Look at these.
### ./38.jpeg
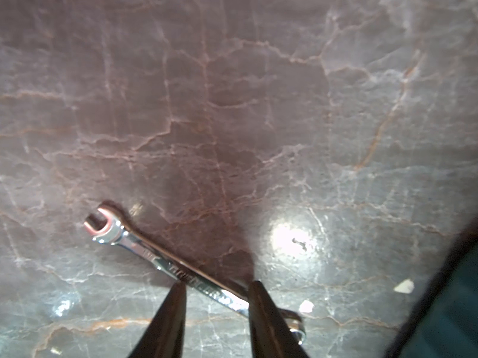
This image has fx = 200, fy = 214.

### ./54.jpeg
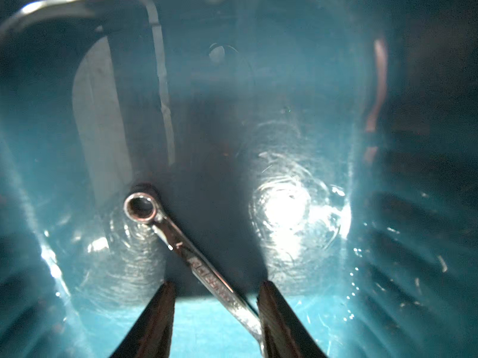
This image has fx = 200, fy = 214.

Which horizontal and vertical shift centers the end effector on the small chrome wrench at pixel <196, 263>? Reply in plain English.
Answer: In its own frame, the gripper should go toward the small chrome wrench at pixel <196, 263> by 1.0 centimetres left and 1.6 centimetres up.
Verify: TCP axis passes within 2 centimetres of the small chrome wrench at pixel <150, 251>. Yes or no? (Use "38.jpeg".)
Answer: no
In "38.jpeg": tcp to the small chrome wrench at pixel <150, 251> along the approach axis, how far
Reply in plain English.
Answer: Along the tool axis, the small chrome wrench at pixel <150, 251> sits beyond the tool tip by 0.8 centimetres.
